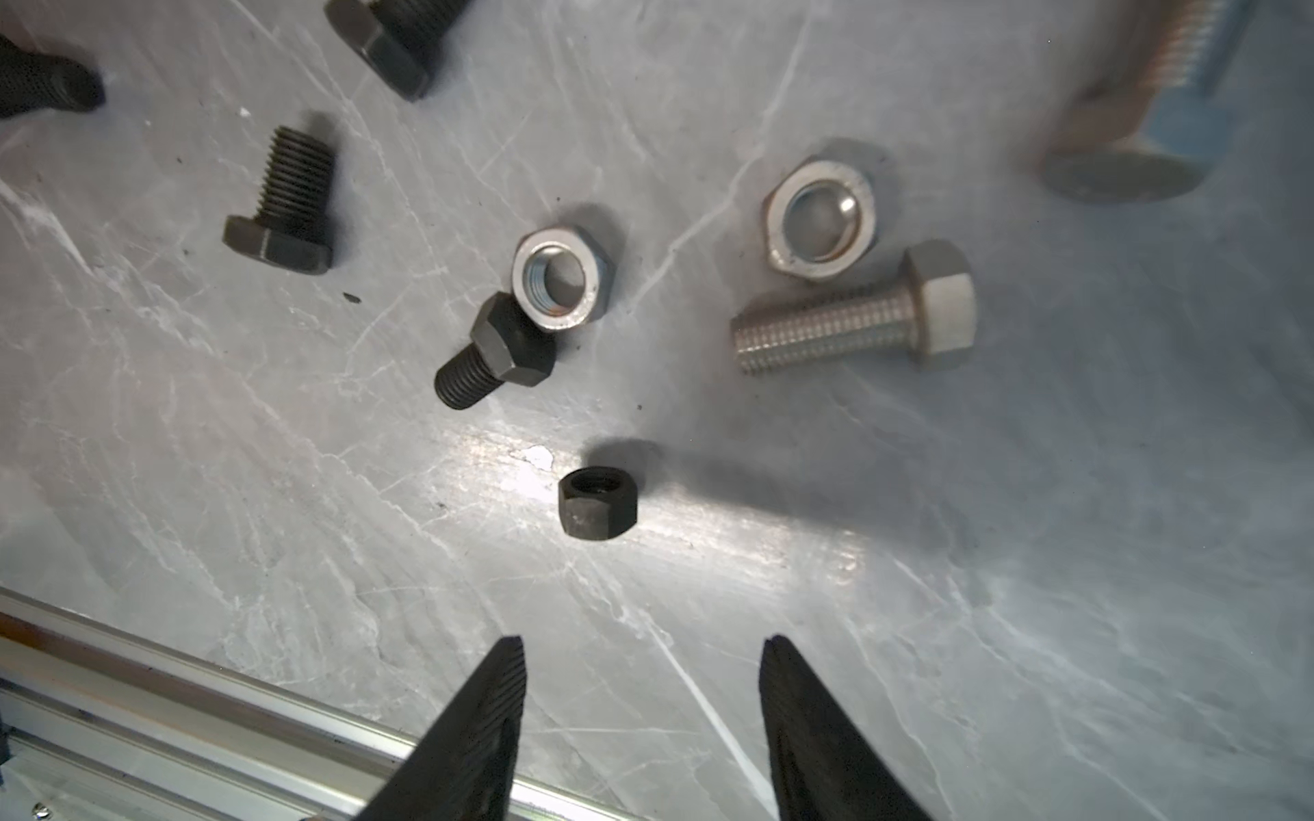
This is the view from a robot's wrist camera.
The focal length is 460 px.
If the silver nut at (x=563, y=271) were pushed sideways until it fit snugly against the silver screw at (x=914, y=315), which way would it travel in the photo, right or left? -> Right.
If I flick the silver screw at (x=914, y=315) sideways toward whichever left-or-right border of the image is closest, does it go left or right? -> Right.
